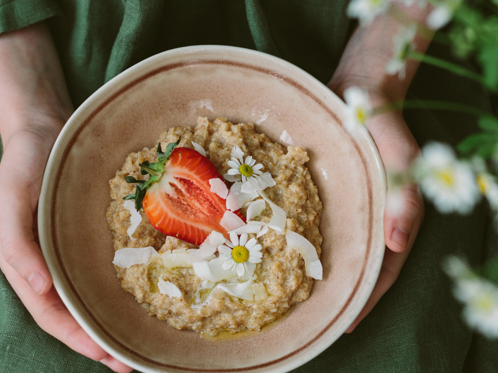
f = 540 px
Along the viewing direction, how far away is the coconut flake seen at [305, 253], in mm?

267 millimetres

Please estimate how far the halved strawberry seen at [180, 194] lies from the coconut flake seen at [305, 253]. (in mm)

68 millimetres

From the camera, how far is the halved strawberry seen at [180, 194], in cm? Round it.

27 centimetres

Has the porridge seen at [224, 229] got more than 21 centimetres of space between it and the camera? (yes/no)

yes

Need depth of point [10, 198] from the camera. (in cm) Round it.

26 centimetres

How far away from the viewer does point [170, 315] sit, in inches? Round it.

11 inches

